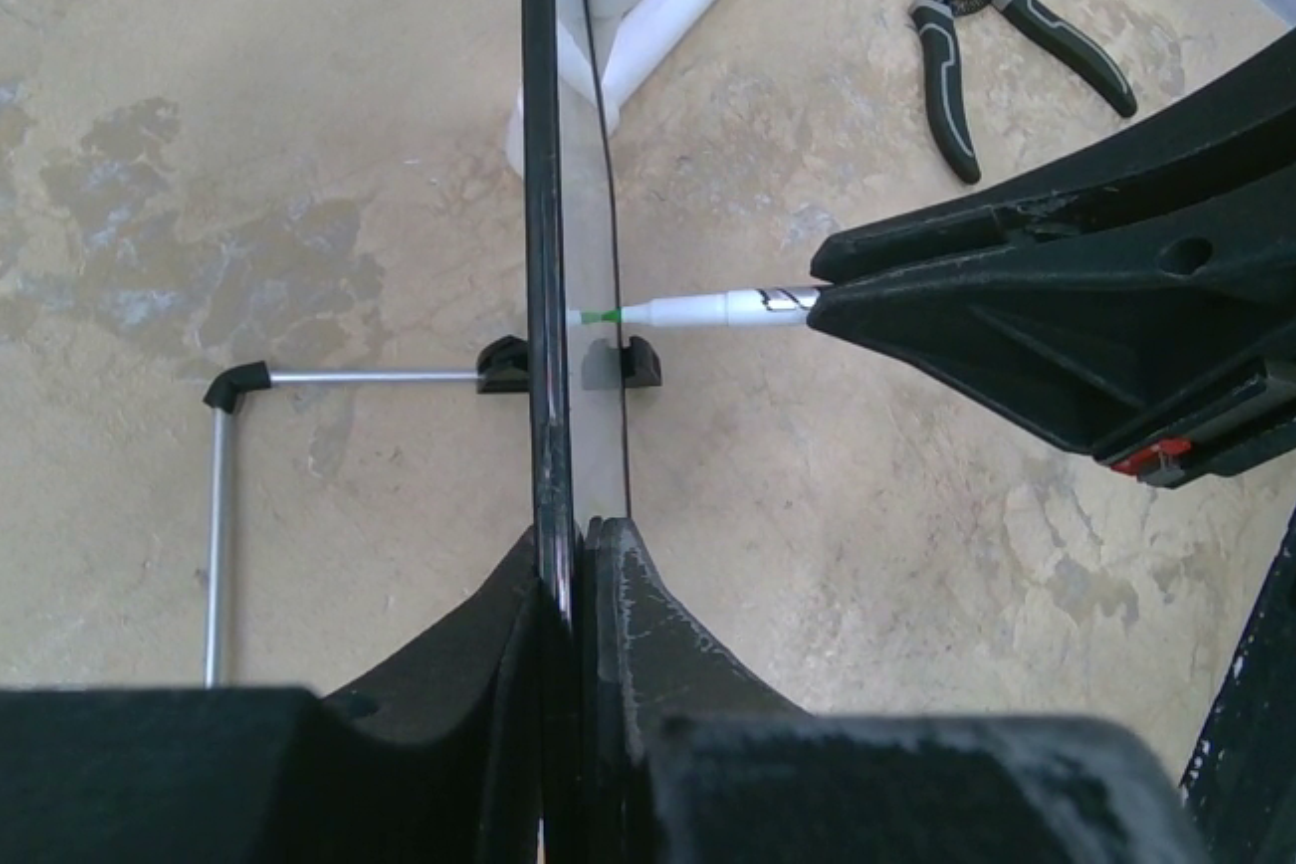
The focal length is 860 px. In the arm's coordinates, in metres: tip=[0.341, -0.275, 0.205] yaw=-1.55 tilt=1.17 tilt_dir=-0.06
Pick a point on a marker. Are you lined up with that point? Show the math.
Marker: at (773, 305)
Spot straight below the gripper: (509, 611)
Error right in the image ≈ 0.054 m
Error up in the image ≈ 0.067 m
Image right, in the arm's axes = (cos(yaw), sin(yaw)) = (cos(-1.55), sin(-1.55)) = (0.021, -1.000)
Image up, in the arm's axes = (-sin(yaw), cos(yaw)) = (1.000, 0.021)
Move = error right × image right + error up × image up = 0.054 × (0.021, -1.000) + 0.067 × (1.000, 0.021) = (0.068, -0.053) m
Goal = tip + move = (0.341, -0.275) + (0.068, -0.053) = (0.409, -0.328) m
Distance to move = √(0.068² + (-0.053)²) = 0.086 m
Lined up (within 0.02 m)? 0.086 ≥ 0.02, so no
